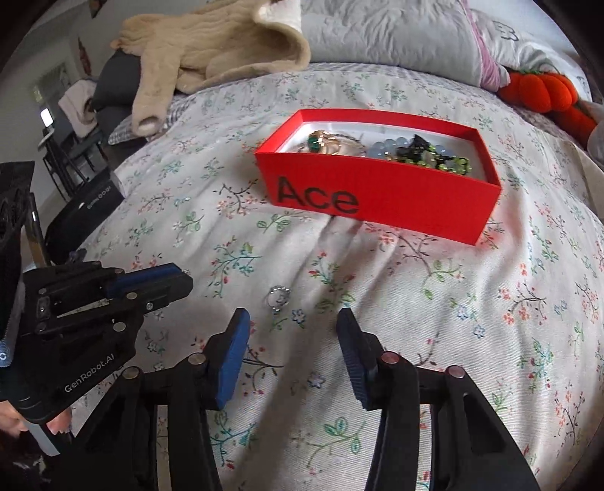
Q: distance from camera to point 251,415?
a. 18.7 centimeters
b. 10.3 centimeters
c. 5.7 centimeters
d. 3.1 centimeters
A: b.
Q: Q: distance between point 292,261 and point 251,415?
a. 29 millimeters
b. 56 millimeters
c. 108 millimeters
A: c.
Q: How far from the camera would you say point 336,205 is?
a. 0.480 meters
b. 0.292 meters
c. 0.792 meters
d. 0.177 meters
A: d.
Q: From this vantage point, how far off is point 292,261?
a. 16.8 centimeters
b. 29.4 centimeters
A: a.
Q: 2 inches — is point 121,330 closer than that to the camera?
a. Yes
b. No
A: b.
